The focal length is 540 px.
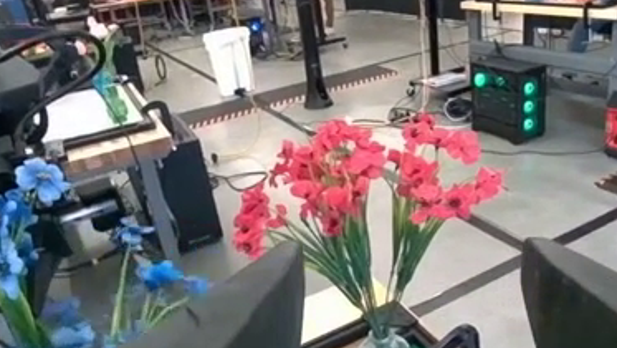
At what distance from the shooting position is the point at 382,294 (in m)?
0.61

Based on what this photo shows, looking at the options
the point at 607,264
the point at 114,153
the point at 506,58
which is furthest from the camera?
the point at 506,58

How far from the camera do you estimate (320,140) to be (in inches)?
22.18

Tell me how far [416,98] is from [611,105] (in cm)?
163.0

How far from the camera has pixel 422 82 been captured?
4.19 m

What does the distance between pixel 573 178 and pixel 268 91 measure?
3042mm

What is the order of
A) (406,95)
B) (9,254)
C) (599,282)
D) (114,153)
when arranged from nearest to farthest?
(599,282)
(9,254)
(114,153)
(406,95)

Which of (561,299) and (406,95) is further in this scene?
(406,95)

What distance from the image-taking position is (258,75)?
5.61 meters

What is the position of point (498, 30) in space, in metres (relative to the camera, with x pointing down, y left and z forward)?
(-0.967, -1.288, 3.527)

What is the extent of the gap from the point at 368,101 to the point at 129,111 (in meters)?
2.58

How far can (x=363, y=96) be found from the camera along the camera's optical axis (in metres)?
4.50

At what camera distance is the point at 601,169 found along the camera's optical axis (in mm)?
2820

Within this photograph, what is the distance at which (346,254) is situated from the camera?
54.2 centimetres

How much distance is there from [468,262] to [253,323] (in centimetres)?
233.4

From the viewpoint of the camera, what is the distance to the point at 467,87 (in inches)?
158.89

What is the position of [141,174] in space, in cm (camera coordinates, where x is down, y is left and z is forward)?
(0.3, 54.7, 182.3)

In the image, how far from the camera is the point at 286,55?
596.5cm

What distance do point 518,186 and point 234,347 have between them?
297.1 centimetres

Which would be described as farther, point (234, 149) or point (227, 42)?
point (227, 42)

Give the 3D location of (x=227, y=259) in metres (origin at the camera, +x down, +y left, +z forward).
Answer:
(0.398, 0.372, 2.548)

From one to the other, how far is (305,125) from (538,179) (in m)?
1.86

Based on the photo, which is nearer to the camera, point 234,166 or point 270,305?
point 270,305
